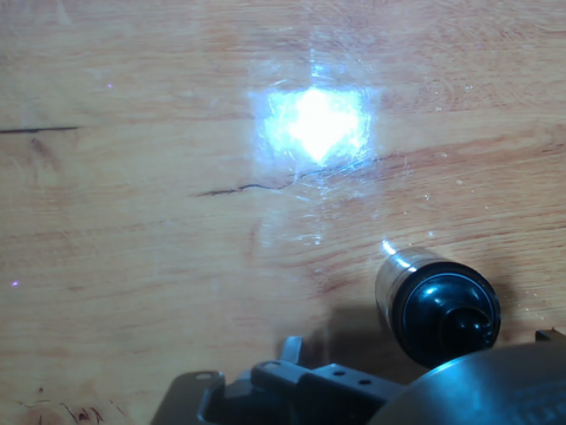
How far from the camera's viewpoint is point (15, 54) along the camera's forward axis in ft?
1.446

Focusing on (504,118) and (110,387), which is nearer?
(504,118)

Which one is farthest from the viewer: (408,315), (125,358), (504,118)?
(125,358)

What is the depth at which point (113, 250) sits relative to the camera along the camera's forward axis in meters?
0.438

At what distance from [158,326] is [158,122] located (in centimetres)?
16.3

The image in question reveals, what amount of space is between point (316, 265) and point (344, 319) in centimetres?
4.9

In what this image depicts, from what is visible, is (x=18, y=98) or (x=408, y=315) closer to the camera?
(x=408, y=315)

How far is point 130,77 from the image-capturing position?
0.434m

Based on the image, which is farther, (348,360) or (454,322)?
(348,360)

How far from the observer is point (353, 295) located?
1.391 feet

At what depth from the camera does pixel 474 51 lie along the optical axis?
1.353ft

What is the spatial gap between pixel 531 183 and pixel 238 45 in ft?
0.841

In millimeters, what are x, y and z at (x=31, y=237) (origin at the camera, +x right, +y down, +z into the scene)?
(-199, 20, 443)

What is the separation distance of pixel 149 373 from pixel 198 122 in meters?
0.205

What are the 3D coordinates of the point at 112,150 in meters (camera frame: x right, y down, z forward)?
(-0.135, -0.049, 0.437)

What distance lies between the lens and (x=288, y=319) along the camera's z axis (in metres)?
0.428

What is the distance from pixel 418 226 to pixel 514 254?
80 millimetres

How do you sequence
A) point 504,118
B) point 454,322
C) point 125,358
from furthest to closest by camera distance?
point 125,358 → point 504,118 → point 454,322

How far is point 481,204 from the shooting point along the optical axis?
0.414 m

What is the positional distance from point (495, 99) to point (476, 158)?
0.160 feet

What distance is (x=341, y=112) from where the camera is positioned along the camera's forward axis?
0.422m

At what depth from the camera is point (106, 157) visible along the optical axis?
1.434 feet

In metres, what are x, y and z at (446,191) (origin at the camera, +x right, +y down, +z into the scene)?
(0.130, -0.016, 0.416)
